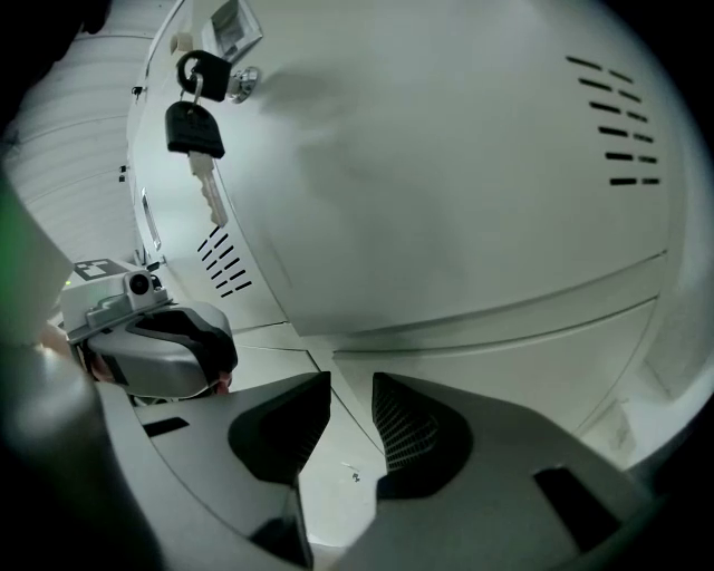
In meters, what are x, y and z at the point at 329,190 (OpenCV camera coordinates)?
(-0.011, -0.044, 0.069)

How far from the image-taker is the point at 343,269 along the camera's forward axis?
8.3 cm

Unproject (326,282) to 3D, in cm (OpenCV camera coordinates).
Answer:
(-1.5, -0.3, 9.1)

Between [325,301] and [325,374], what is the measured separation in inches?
1.77

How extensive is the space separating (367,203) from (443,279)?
0.046m

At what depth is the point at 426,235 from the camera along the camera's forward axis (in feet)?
0.208

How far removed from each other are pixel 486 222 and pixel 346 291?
0.234 feet

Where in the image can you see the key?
(191,129)

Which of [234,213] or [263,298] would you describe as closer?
[234,213]

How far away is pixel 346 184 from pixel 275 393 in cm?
9.7

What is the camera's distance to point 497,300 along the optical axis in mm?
62

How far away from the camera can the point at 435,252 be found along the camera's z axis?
0.065 meters

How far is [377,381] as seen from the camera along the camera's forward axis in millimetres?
96

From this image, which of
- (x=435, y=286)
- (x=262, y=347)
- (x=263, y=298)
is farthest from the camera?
(x=262, y=347)

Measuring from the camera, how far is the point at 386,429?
0.275 feet

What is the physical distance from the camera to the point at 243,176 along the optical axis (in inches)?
3.28

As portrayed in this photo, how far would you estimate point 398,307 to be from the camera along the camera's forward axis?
81 mm

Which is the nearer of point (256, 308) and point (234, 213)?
point (234, 213)
